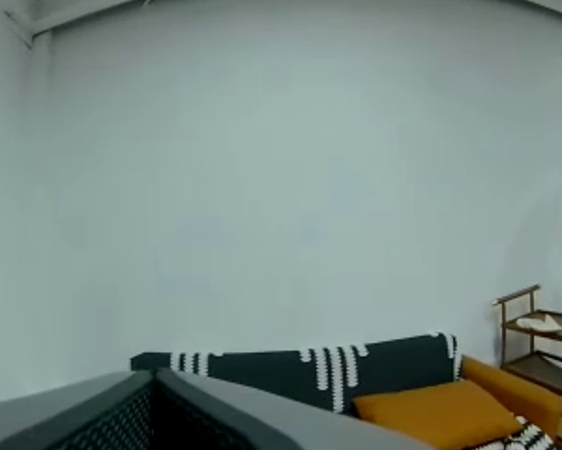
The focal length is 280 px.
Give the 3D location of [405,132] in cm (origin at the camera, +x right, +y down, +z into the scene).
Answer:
(66.4, -46.6, 152.9)

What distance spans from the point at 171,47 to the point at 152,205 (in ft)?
3.096

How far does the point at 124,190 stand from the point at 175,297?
61.1cm

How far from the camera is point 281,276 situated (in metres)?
1.353

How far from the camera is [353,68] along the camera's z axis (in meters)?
1.537

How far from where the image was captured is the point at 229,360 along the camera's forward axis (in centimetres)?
121.7

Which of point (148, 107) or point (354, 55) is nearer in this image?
point (148, 107)

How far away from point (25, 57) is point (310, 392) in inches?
98.98

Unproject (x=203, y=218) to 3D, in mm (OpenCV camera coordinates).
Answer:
(-362, -33, 1328)

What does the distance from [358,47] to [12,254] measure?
88.64 inches

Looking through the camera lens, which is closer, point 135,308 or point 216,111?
point 135,308

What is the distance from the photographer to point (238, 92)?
56.15 inches

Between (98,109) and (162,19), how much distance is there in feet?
2.318

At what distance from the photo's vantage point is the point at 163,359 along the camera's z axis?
117.2 centimetres

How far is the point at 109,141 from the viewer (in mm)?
1296

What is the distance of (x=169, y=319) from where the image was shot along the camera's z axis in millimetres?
1245

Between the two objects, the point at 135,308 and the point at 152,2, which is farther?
the point at 152,2

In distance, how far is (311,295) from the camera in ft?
4.469

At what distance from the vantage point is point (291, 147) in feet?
4.694

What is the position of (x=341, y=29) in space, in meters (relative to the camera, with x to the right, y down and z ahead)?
(0.427, -1.104, 1.567)

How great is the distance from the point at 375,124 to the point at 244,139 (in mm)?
678
